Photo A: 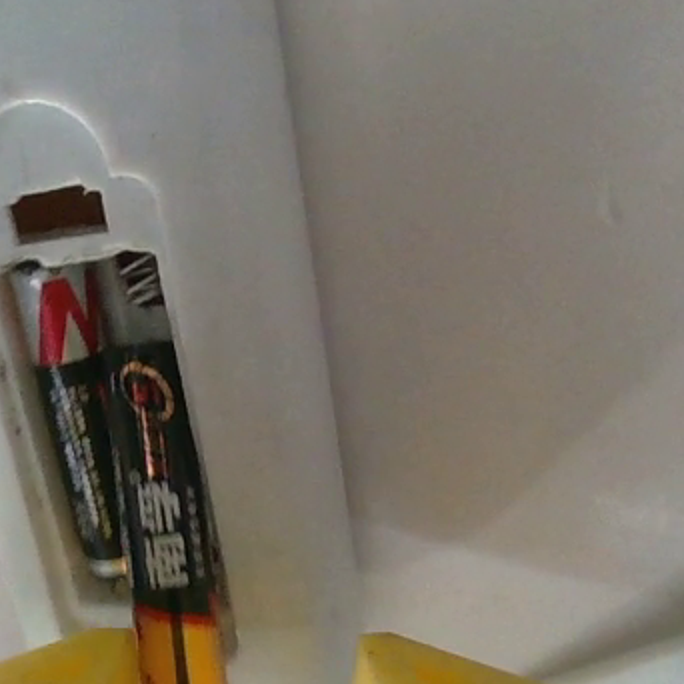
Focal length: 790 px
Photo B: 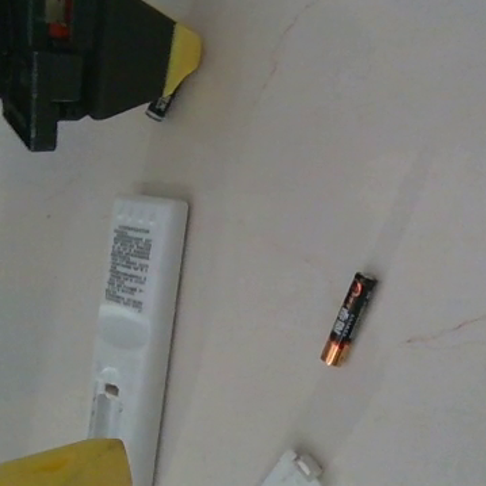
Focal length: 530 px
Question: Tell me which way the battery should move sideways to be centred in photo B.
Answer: left

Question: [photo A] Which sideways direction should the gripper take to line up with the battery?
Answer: left

